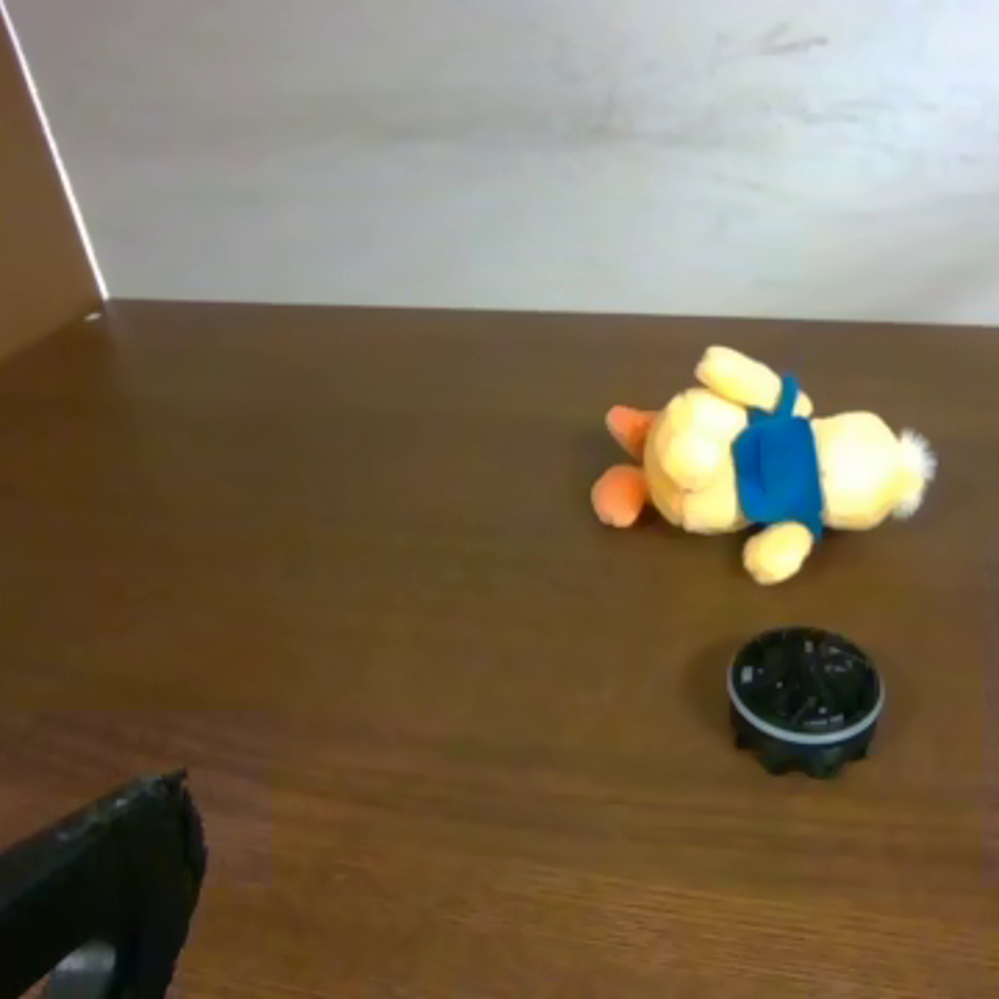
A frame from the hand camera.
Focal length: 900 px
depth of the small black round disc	12 inches
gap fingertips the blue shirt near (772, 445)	11 inches
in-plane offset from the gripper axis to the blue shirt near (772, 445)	2 inches to the right / 3 inches down
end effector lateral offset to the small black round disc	2 inches to the right
